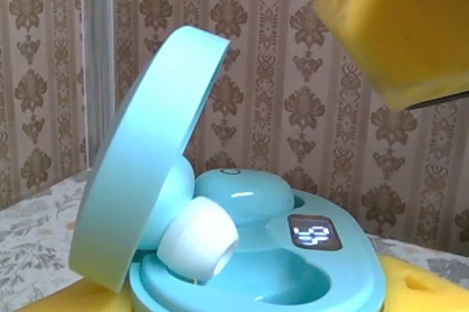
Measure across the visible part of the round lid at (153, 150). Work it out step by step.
Actual size ≈ 4.5 cm
Edges: (104, 285), (198, 30)
Apparent size = √((198 − 104)² + (285 − 30)²) = 272 px
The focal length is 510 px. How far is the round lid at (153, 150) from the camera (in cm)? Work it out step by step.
Depth = focal length × actual size / apparent size = 510 × 4.5 / 272 = 8.4 cm
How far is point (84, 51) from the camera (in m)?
0.940
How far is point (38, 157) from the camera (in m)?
0.874
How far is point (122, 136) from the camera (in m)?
0.077
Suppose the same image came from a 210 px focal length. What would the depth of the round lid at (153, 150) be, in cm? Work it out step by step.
Depth = focal length × actual size / apparent size = 210 × 4.5 / 272 = 3.5 cm
